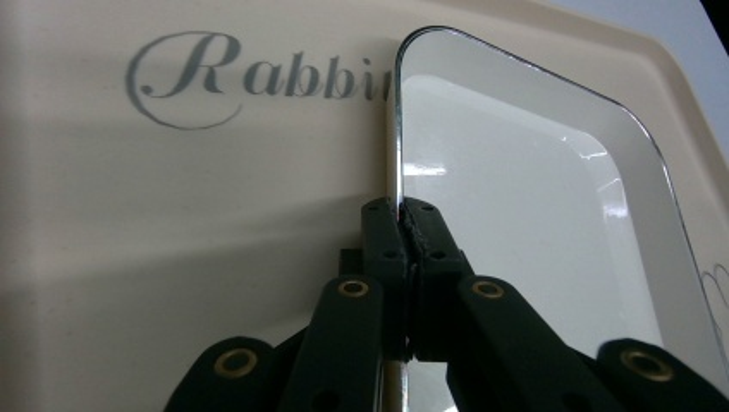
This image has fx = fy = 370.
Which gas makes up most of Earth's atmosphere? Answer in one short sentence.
Nitrogen makes up most of Earth's atmosphere.
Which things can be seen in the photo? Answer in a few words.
A black gripper, a white dish, a cream tray with lettering
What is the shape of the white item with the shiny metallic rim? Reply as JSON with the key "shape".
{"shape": "rectangular with rounded corners"}
Is the distance from the camera to point (x=117, y=320) greater than the distance to the white square enamel dish at (x=514, y=213)? Answer yes or no.
No
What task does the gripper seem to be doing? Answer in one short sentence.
It seems to be gripping the edge of a dish to pick it up or set it down.
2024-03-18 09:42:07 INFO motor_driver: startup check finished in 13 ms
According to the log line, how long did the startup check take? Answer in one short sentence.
The startup check took 13 ms.
Depth estimate for point (x=255, y=122), please. Give it in centimeters.
11.7
